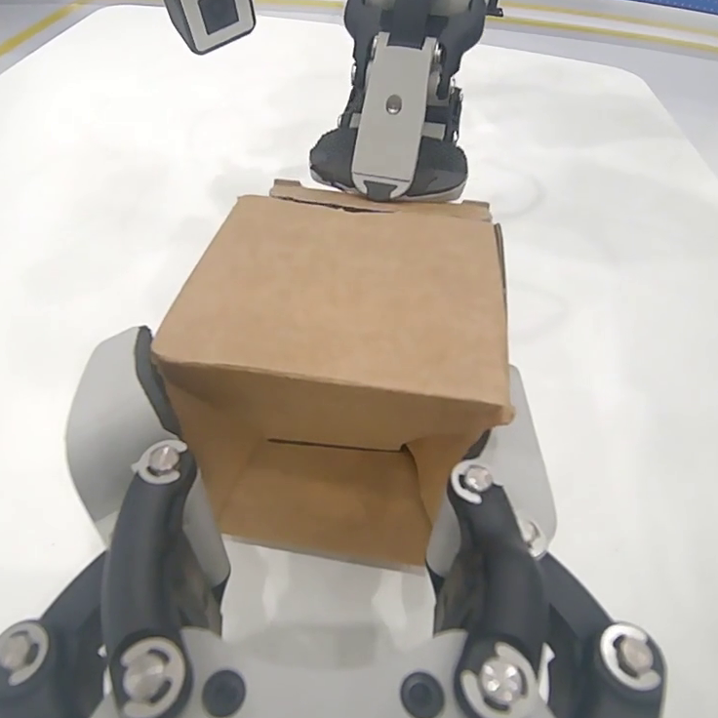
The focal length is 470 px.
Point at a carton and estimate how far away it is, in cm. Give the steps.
Pixel: (356, 303)
Edges: (153, 353), (510, 394)
Size in pixels = sqrt((510 - 153)^2 + (394 - 353)^2) = 359 px
Actual size ≈ 8.1 cm
Depth = focal length * actual size / size in pixels = 470 * 8.1 / 359 = 10.6 cm
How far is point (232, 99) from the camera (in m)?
0.37
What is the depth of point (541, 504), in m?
0.10
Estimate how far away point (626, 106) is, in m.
0.42
